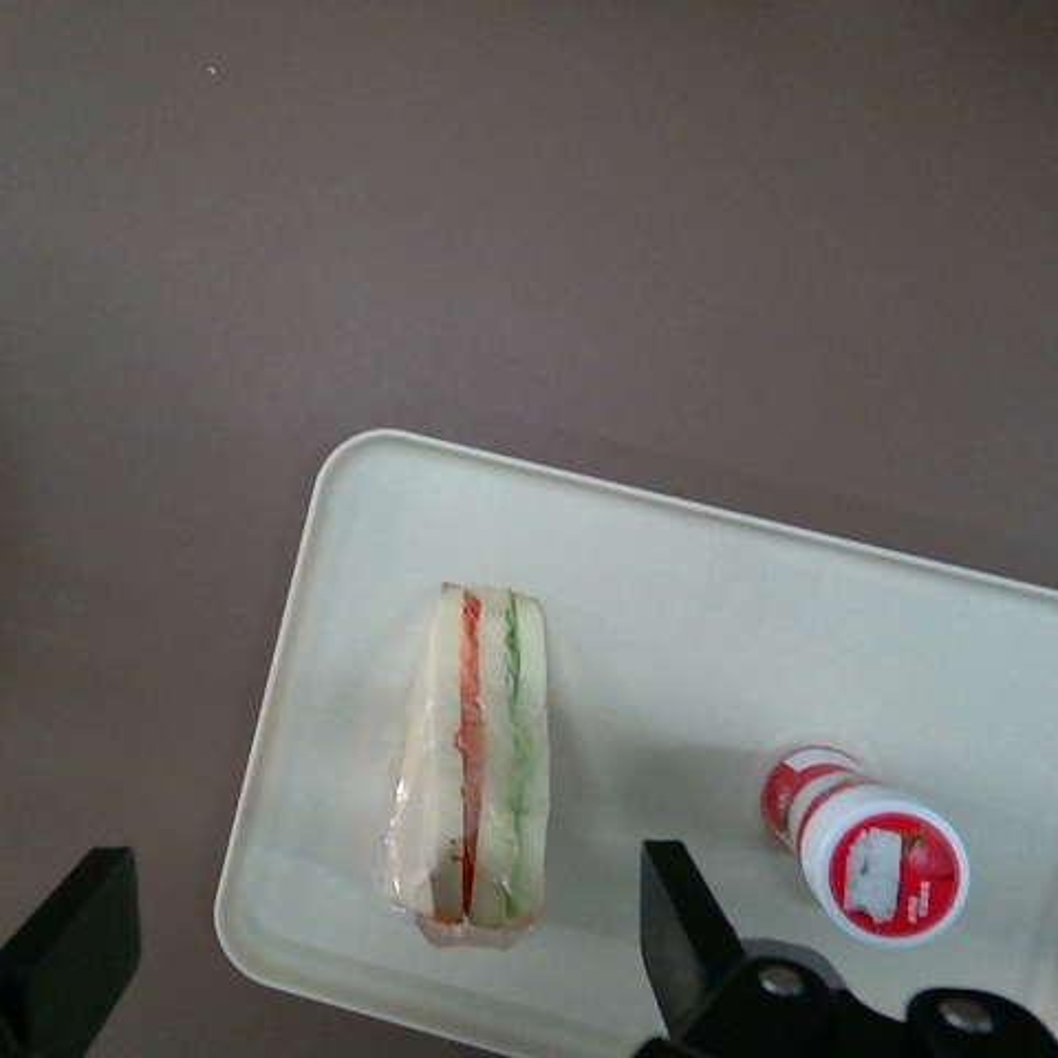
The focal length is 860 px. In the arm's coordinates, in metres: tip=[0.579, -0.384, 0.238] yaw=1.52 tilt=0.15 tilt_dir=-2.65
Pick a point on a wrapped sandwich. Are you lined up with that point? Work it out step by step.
Wrapped sandwich: pixel (474, 761)
Where the gripper would land: (454, 647)
Offset right in the picture ≈ 0.010 m
Offset up in the picture ≈ -0.038 m
Picture right, in the arm's axes = (cos(yaw), sin(yaw)) = (cos(1.52), sin(1.52)) = (0.051, 0.999)
Picture up, in the arm's axes = (-sin(yaw), cos(yaw)) = (-0.999, 0.051)
Move = offset right × picture right + offset up × picture up = 0.010 × (0.051, 0.999) + (-0.038) × (-0.999, 0.051) = (0.038, 0.008) m
Goal = tip + move = (0.579, -0.384) + (0.038, 0.008) = (0.617, -0.376) m
Distance to move = √(0.038² + 0.008²) = 0.039 m
Lined up (within 0.02 m)? 0.039 ≥ 0.02, so no
